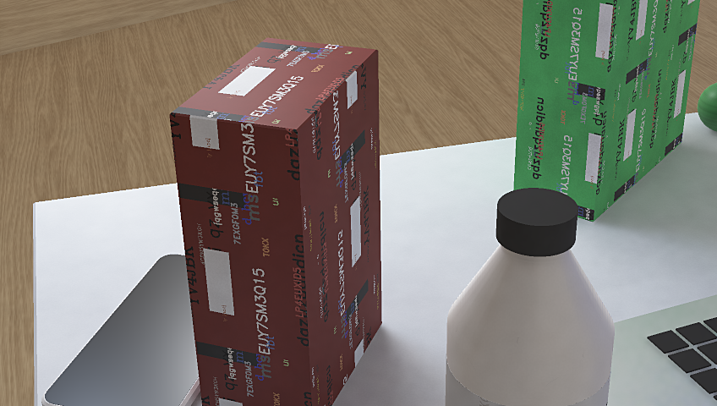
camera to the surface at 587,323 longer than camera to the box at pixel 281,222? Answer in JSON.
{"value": false}
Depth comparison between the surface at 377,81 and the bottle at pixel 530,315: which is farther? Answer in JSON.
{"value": "surface at 377,81"}
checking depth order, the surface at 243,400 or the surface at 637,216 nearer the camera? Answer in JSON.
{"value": "surface at 243,400"}
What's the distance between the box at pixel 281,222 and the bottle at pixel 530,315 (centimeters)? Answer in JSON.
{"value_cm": 14.2}
